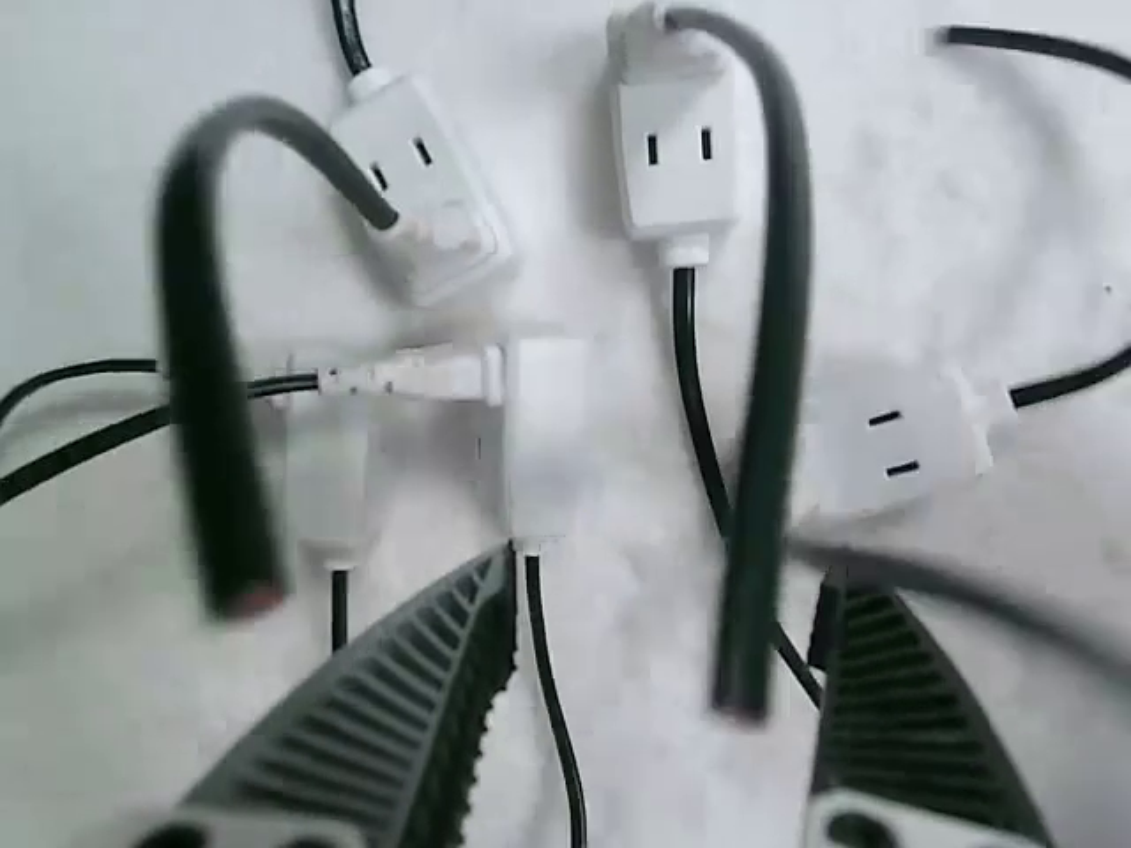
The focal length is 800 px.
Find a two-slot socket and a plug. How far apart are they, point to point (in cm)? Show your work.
Two-slot socket: at (889, 416), depth ≈ 17.4 cm
Plug: at (449, 242), depth ≈ 16.5 cm
Difference across the image ≈ 10.1 cm
Depth difference = 17.4 - 16.5 = 0.9 cm
Straight-line distance = sqrt(difference across the image^2 + depth difference^2) = sqrt(10.1^2 + 0.9^2) = 10.1 cm
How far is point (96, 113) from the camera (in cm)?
19.4
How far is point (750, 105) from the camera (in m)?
0.18
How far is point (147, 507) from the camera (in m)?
0.21
